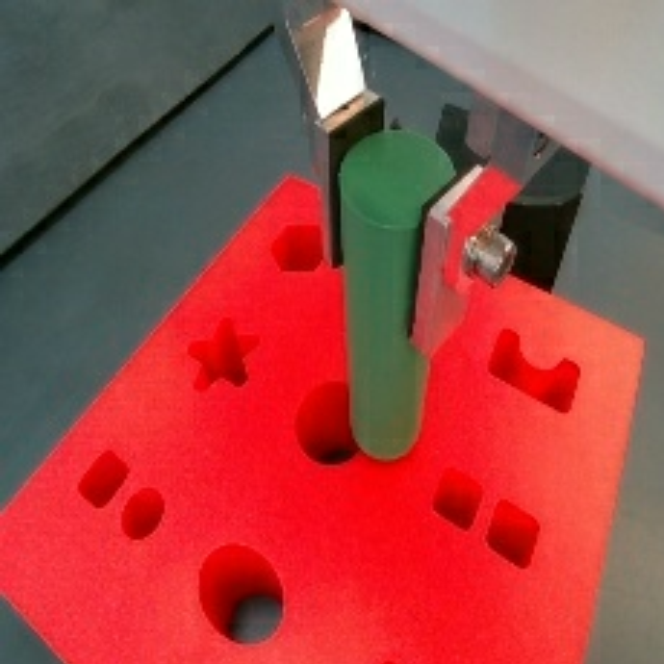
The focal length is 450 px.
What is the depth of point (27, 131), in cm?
35.0
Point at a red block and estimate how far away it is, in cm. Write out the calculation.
Location: (261, 506)
Endpoints: (70, 430), (605, 535)
Apparent span = √((605 − 70)² + (535 − 430)²) = 545 px
Physical span ≈ 24.0 cm
Distance = focal length × physical span ÷ apparent span = 450 × 24.0 ÷ 545 = 19.8 cm
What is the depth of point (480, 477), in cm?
19.6
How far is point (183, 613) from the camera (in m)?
0.173
